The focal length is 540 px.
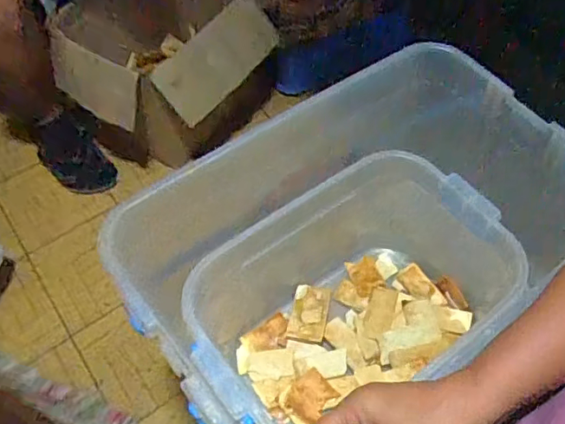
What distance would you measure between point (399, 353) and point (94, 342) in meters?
0.62

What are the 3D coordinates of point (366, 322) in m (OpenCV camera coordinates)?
(0.115, 0.148, 0.699)

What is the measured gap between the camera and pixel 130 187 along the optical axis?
130.8cm

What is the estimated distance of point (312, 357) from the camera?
67.7cm

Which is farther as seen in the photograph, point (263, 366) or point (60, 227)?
point (60, 227)

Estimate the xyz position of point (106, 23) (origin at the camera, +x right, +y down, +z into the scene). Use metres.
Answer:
(-0.449, -0.488, 1.522)

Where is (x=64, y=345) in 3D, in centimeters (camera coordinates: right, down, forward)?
(-39.8, 25.2, 104.5)

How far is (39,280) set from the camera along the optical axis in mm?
1133

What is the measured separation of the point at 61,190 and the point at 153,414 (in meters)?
0.57

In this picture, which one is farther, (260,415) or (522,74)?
(522,74)

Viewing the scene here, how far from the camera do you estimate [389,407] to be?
0.34 metres

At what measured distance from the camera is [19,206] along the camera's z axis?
1.21 meters

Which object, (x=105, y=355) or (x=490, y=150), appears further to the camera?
(x=105, y=355)

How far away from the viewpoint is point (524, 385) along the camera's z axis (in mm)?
324

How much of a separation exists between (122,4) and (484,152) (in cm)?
112.2

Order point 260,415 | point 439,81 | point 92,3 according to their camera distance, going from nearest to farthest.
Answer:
point 260,415
point 439,81
point 92,3

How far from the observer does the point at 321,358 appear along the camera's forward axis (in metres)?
0.68

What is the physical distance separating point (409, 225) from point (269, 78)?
0.60 meters

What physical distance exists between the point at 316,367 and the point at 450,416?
0.36 meters

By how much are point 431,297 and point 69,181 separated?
3.021 ft

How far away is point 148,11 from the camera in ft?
4.89

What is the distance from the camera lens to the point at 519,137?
63.7cm

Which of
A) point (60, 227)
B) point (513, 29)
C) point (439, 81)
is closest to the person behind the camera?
point (513, 29)
